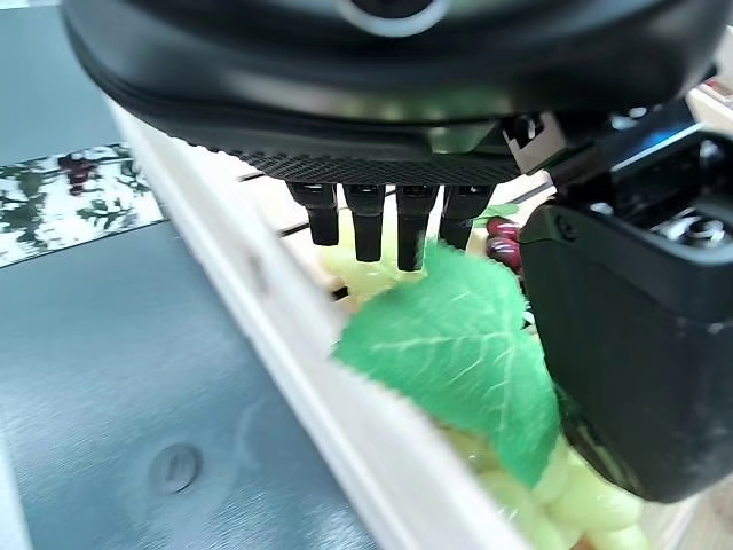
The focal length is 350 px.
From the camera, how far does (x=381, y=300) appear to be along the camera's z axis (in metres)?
0.118

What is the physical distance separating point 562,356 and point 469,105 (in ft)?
0.187

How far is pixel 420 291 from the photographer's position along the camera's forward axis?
119 millimetres

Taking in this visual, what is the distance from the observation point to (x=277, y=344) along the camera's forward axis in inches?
7.35

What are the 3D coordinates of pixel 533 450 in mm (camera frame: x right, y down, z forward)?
(40, 44, 92)

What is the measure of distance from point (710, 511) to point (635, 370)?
0.441 feet

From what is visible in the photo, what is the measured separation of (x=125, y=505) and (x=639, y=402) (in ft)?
0.755

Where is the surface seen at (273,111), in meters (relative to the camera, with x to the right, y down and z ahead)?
(-0.018, -0.028, 0.056)

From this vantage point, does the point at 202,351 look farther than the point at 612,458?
Yes

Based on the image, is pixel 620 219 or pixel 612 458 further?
pixel 612 458

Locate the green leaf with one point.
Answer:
[457,345]

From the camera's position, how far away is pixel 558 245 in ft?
0.218

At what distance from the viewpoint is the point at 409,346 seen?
106 mm

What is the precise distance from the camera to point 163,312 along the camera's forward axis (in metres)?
0.236

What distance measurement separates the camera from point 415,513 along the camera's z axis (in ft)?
0.409

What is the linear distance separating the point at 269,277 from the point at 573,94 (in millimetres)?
124

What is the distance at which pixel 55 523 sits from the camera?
169mm

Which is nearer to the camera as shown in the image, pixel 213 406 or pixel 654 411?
pixel 654 411
